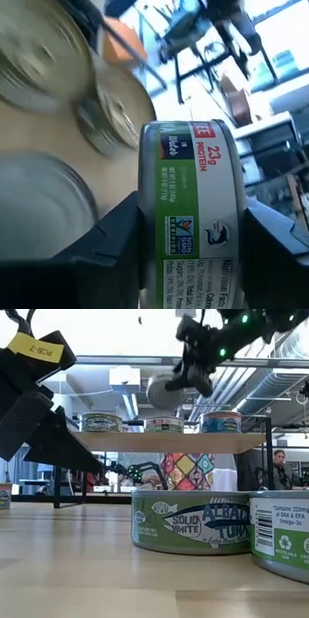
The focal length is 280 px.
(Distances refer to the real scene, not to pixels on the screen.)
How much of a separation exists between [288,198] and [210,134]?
3367mm

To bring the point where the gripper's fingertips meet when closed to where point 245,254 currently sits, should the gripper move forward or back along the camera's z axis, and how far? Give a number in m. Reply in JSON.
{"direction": "back", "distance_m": 0.027}

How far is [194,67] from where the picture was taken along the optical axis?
3.289 meters

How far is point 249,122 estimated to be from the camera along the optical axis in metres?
3.834

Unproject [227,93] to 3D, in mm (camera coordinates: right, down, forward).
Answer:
(1053, -888, 3993)

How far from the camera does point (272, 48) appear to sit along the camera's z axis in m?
4.017

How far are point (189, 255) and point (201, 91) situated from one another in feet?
11.737

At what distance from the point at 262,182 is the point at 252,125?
3.114 ft

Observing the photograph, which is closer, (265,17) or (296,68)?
(265,17)

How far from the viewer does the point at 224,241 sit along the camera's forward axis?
79 millimetres

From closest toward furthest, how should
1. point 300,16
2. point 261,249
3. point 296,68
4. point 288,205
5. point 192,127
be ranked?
point 261,249 → point 192,127 → point 288,205 → point 300,16 → point 296,68

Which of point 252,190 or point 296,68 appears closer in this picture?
point 252,190

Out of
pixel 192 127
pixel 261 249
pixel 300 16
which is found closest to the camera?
pixel 261 249

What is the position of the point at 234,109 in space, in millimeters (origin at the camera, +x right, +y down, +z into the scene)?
(1152, -645, 3945)

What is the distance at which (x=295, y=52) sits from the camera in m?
4.018

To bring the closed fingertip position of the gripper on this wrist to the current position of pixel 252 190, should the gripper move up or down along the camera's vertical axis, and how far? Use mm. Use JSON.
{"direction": "down", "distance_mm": 398}

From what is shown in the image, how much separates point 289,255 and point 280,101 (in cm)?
487.4

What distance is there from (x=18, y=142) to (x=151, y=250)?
1.092 ft

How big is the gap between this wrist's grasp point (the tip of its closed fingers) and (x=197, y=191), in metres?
0.029

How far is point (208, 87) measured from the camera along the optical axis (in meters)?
3.677

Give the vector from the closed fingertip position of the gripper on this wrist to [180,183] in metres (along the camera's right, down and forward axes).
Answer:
(-0.007, -0.010, -0.027)

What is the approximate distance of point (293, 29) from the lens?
3.789m

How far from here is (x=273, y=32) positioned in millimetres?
3860

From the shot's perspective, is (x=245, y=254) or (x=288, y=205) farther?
(x=288, y=205)

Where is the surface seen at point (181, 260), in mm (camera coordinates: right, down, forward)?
(8, 30, 78)

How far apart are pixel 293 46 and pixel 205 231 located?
15.253 ft

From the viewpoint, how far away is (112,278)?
0.056 m
